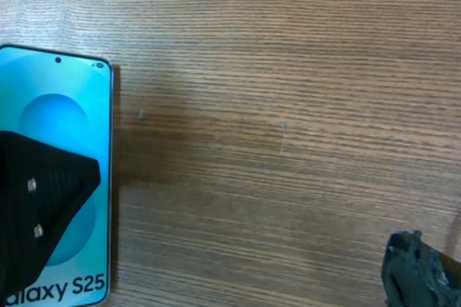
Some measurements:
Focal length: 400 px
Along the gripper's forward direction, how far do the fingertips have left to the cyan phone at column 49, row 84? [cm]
Roughly 13.4 cm.
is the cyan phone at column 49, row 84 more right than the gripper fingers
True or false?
False.
